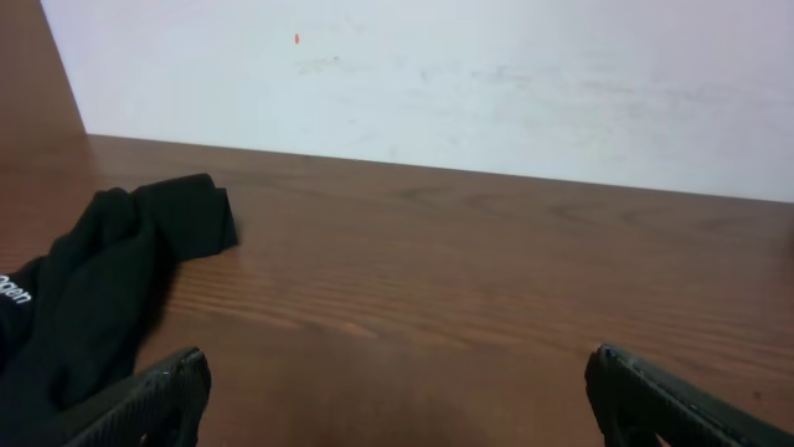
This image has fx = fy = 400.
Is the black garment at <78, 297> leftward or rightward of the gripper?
left

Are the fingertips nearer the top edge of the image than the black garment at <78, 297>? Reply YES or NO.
NO

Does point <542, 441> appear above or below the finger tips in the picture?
below

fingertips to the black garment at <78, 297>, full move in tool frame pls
left: 21.7 centimeters, down: 9.1 centimeters and forward: 14.9 centimeters

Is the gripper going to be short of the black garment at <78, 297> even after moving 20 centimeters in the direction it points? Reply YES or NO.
NO

